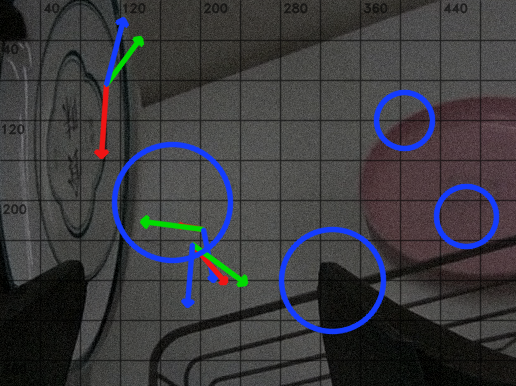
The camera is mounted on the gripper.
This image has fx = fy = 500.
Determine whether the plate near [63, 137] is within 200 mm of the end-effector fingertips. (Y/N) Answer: Y
